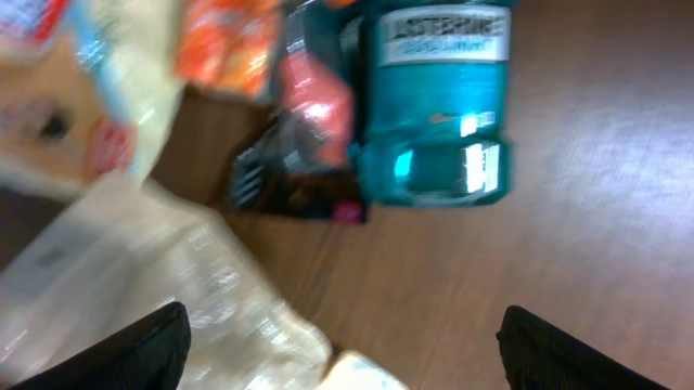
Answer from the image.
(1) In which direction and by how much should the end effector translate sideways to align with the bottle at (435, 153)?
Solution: 1.8 inches right or so.
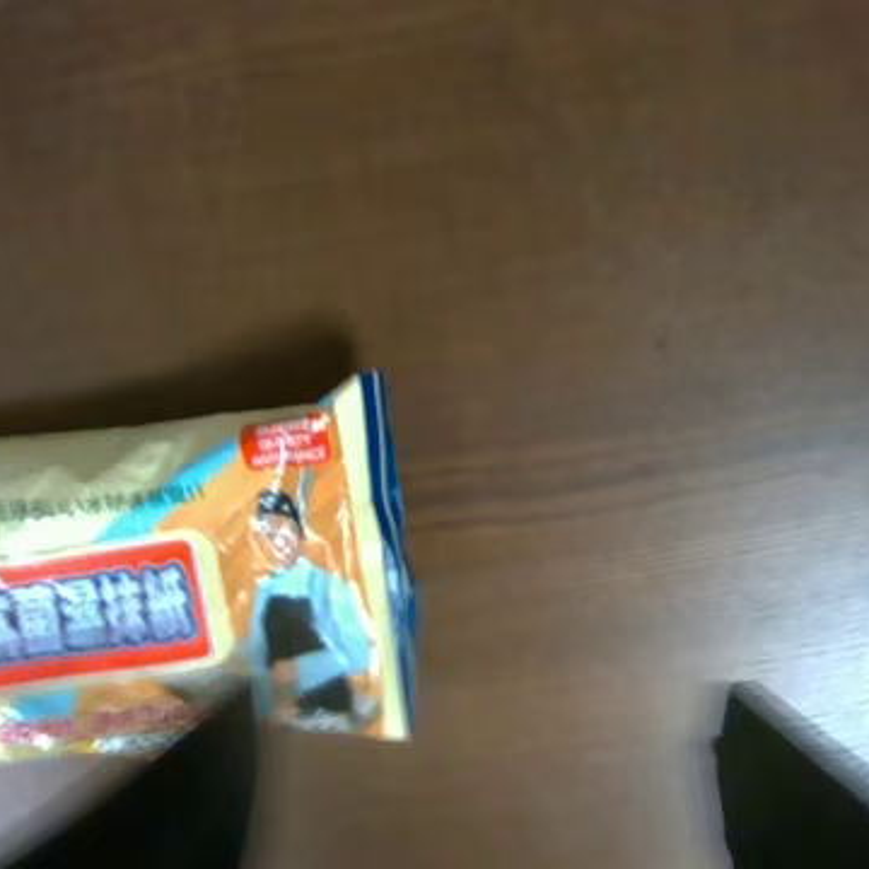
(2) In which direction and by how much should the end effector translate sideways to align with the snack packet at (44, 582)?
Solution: 5.9 inches left or so.
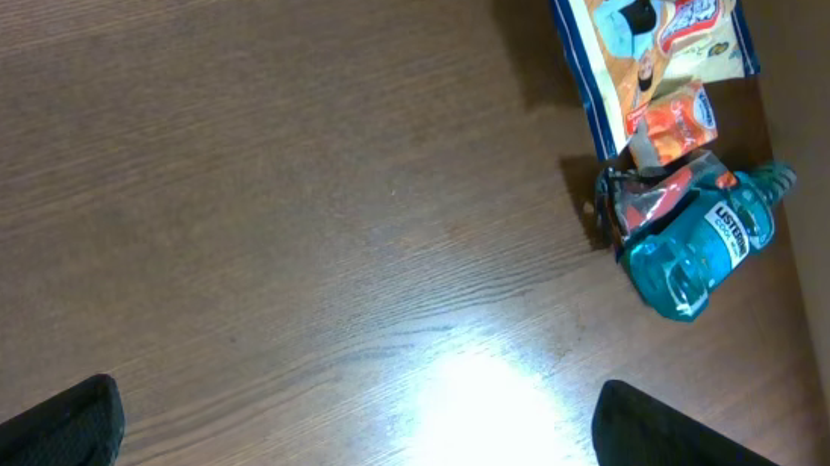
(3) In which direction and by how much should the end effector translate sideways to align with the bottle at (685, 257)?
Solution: 10.4 inches right or so.
